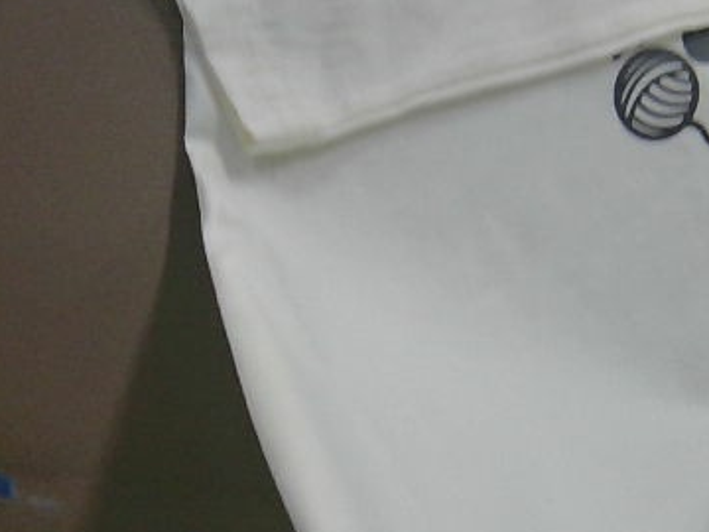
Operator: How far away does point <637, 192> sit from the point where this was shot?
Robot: 0.318 metres
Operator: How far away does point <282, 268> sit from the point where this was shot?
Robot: 0.293 metres
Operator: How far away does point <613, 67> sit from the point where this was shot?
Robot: 0.317 metres
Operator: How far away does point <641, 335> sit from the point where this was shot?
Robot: 0.316 metres
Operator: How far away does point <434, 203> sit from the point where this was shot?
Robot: 0.306 metres
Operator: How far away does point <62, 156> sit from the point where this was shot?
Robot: 0.291 metres
